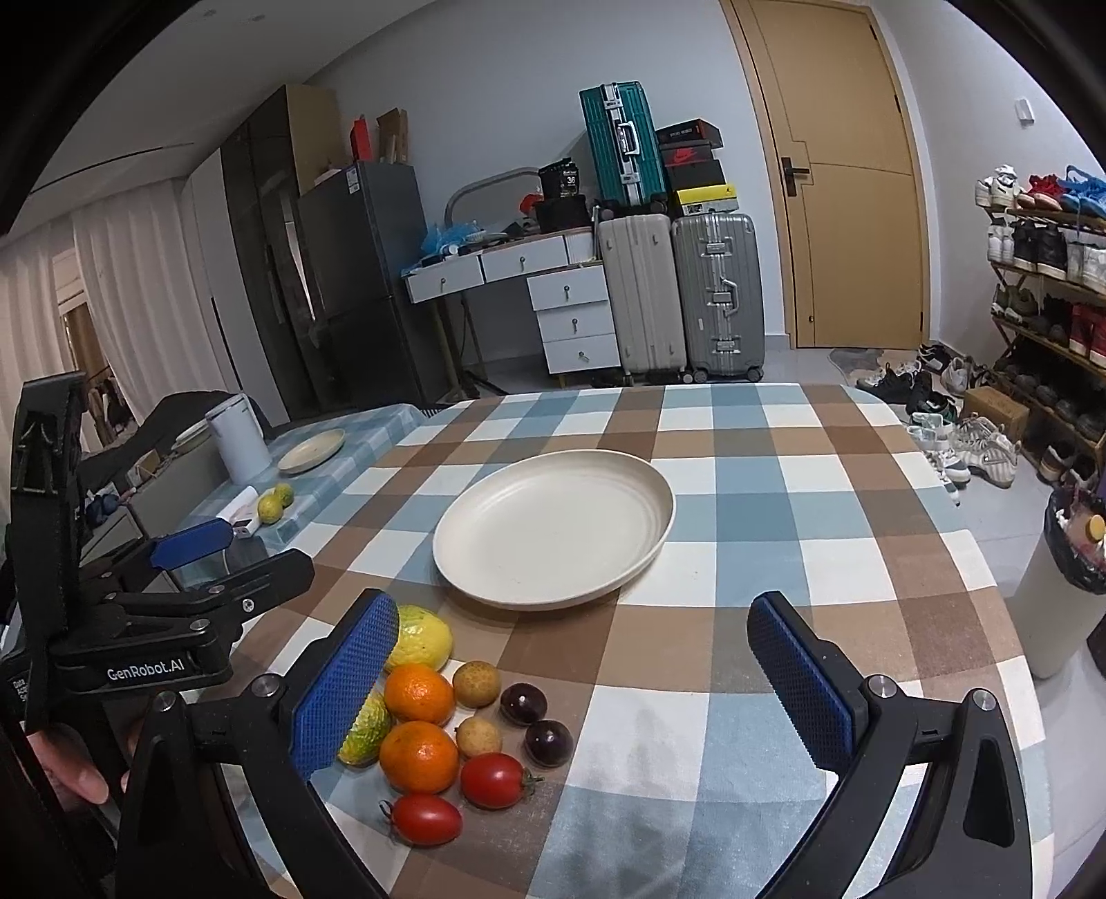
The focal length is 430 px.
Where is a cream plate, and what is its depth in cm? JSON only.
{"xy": [558, 529], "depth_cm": 36.4}
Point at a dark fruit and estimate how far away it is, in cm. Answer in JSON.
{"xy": [524, 703], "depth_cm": 20.8}
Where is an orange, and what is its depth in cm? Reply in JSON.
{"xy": [420, 760], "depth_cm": 16.9}
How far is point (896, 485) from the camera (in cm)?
31.5
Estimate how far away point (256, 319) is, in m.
2.479
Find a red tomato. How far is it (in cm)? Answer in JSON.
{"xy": [420, 819], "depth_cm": 14.4}
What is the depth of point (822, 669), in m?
0.069
